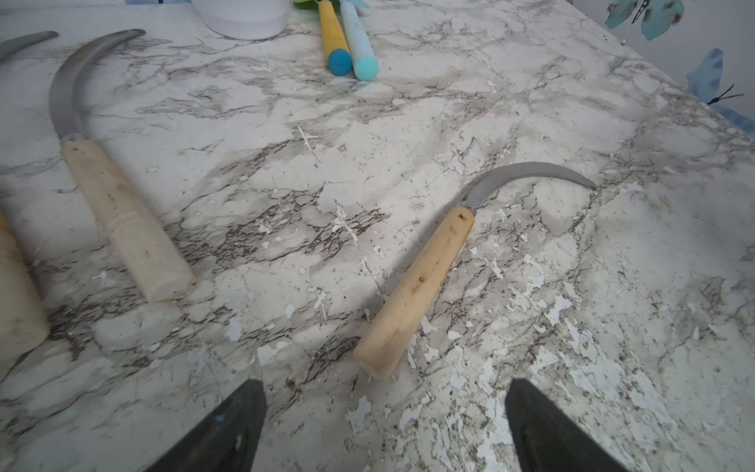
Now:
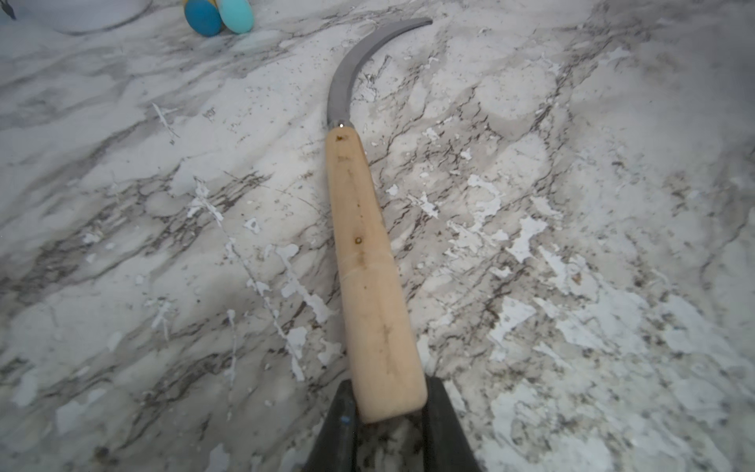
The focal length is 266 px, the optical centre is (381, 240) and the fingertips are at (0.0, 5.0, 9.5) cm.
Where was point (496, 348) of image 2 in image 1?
[532, 377]
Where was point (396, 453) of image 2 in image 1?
[471, 426]
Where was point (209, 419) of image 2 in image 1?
[357, 378]
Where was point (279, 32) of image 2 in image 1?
[392, 89]
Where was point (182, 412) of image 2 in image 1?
[339, 370]
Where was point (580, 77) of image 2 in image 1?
[606, 198]
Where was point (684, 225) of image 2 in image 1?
[655, 327]
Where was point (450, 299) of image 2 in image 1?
[507, 338]
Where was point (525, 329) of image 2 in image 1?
[551, 369]
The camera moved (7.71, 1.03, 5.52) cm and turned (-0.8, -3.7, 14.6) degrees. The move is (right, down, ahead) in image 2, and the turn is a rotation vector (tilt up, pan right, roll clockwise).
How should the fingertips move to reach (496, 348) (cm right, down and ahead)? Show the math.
Same point in image 1: (532, 377)
Lens distortion: small
Without the rotation = (532, 377) rotated by (0.8, 3.7, -14.6) degrees = (585, 332)
Shift in x = 585 − 496 = 89 px
Pixels from centre = 585 − 381 = 204 px
Depth = (focal length × move right − pixels from centre × move ahead) / shift = (266 × 7.71 − 204 × 5.52) / 89 = (2050.86 − 1126.08) / 89 = 924.78 / 89 = 10.4 cm
Right of the camera ≈ 4.5 cm
Down from the camera ≈ 3.9 cm
Offset = (right, down, depth) − fingertips = (4.5, 3.9, 10.4) − (0.0, 5.0, 9.5) = (4.5, -1.1, 0.9) cm
Would the fingertips close on that exact spot? maybe
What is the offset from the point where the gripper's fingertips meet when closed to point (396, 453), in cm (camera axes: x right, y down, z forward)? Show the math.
Same point in image 1: (471, 426)
Lens distortion: small
Without the rotation = (471, 426) rotated by (0.8, 3.7, -14.6) degrees = (534, 395)
Shift in x = 534 − 396 = 138 px
Pixels from centre = 534 − 381 = 153 px
Depth = (focal length × move right − pixels from centre × move ahead) / shift = (266 × 7.71 − 153 × 5.52) / 138 = (2050.86 − 844.56) / 138 = 1206.3 / 138 = 8.7 cm
Right of the camera ≈ 0.5 cm
Down from the camera ≈ 6.6 cm
Offset = (right, down, depth) − fingertips = (0.5, 6.6, 8.7) − (0.0, 5.0, 9.5) = (0.5, 1.6, -0.8) cm
Would the fingertips close on that exact spot? yes
